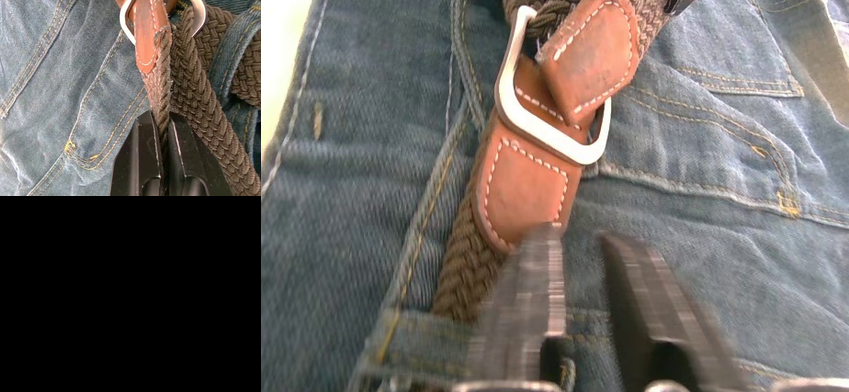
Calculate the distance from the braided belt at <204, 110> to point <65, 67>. 5.3 inches.
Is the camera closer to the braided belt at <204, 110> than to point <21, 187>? Yes.
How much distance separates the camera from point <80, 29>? 6.5 inches.
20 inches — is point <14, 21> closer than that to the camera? Yes.
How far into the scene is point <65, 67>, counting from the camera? 7.2 inches.
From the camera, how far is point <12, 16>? 8.3 inches.
